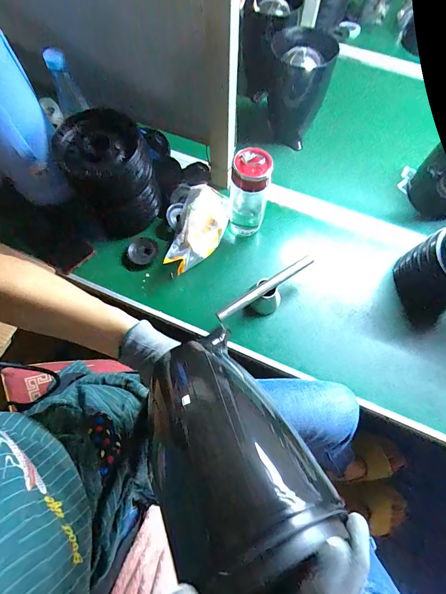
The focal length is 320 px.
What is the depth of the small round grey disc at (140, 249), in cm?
63.7
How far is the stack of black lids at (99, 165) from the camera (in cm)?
61.4
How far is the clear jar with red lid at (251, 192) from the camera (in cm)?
58.6
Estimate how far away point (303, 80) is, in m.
0.661
